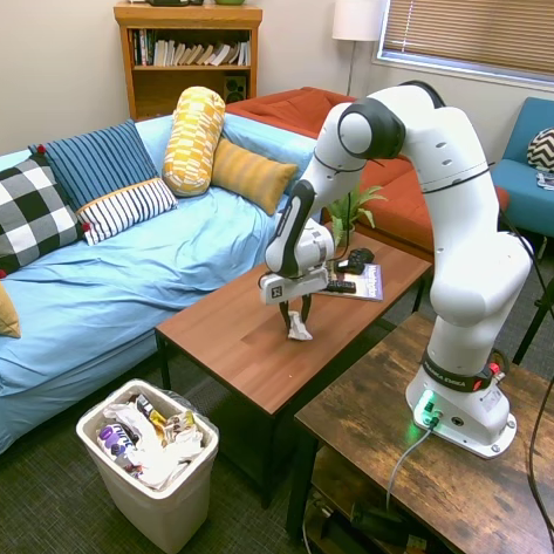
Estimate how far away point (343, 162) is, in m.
0.926
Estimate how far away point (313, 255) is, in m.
1.100
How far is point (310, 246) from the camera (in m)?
1.097
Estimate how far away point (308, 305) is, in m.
1.321
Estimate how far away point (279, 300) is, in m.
1.266
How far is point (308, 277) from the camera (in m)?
1.278
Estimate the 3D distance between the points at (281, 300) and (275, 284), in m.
0.056
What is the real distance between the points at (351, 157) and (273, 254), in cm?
28.9
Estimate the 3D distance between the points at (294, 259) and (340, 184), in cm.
20.2
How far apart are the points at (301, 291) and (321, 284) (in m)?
0.063
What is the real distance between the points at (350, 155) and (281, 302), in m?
0.492
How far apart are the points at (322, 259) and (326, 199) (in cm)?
19.1
